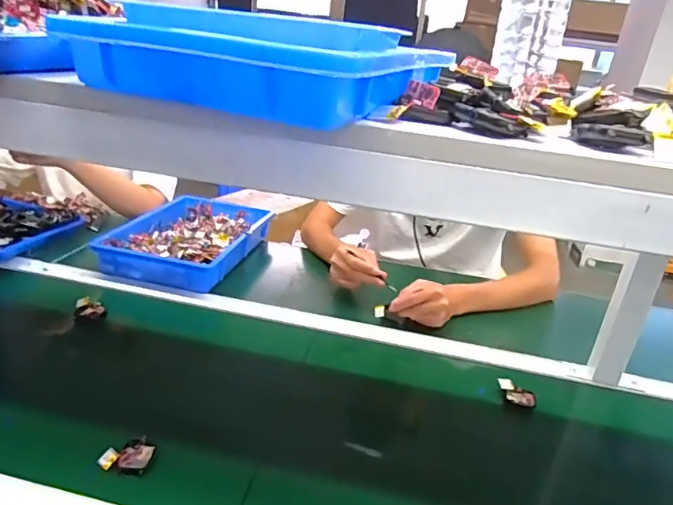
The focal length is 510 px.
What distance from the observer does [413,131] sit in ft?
1.093

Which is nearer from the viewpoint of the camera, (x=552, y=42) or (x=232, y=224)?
(x=552, y=42)

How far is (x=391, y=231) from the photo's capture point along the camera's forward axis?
1.193 m

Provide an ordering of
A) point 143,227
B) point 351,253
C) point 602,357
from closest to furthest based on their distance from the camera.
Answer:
1. point 602,357
2. point 351,253
3. point 143,227

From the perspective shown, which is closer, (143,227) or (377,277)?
(377,277)

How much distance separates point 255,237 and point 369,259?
11.28 inches

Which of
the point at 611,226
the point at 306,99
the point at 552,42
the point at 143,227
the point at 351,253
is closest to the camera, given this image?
the point at 306,99

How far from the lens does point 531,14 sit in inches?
20.73

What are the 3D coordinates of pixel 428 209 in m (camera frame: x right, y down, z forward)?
(0.064, -0.030, 0.353)

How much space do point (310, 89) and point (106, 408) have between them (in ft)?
3.563

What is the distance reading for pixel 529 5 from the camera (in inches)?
20.57

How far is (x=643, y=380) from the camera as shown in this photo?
30.48 inches

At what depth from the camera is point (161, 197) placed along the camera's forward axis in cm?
119.7

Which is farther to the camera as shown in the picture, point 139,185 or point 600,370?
point 139,185

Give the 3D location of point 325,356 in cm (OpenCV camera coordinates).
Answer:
(-1.8, 17.3, 84.4)

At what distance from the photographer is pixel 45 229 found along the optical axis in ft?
3.279

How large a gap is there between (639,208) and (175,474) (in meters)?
0.516

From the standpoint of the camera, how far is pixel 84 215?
111.3 centimetres

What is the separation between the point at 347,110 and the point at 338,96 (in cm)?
1.4

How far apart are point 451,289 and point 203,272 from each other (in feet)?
1.456

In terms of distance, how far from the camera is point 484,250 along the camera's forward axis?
45.58 inches

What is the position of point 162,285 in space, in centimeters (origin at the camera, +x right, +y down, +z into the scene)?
(-31.4, 5.9, 91.1)

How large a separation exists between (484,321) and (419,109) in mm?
665
